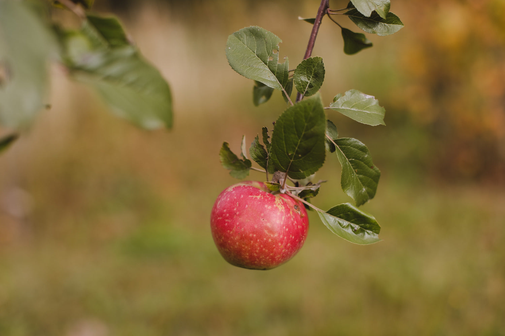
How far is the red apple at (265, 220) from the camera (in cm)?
91.6
